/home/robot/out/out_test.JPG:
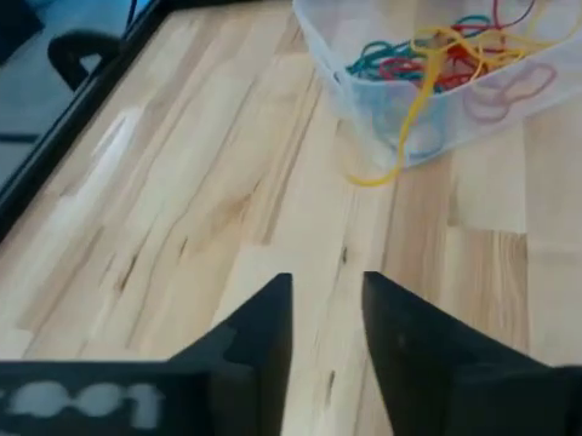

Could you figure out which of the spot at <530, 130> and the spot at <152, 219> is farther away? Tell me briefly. The spot at <152, 219>, by depth.
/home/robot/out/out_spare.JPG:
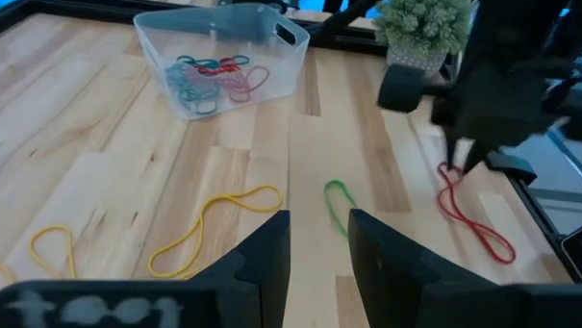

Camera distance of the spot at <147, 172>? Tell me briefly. 12.6 inches or so.
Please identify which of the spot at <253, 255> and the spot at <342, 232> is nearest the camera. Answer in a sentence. The spot at <253, 255> is in front.
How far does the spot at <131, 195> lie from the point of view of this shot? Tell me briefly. Estimated at 11.7 inches.
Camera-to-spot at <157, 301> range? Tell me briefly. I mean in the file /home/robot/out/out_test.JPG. Maybe 10.4 inches.
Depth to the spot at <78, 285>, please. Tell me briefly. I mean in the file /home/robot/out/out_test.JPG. 11.4 inches.
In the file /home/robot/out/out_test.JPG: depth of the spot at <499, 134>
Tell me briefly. Around 10.5 inches.
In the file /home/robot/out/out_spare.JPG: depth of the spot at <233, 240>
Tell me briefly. 10.9 inches or so.
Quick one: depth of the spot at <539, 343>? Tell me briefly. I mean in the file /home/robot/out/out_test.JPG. Depth: 7.5 inches.
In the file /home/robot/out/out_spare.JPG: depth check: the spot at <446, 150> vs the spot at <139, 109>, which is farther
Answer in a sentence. The spot at <139, 109> is the farther one.
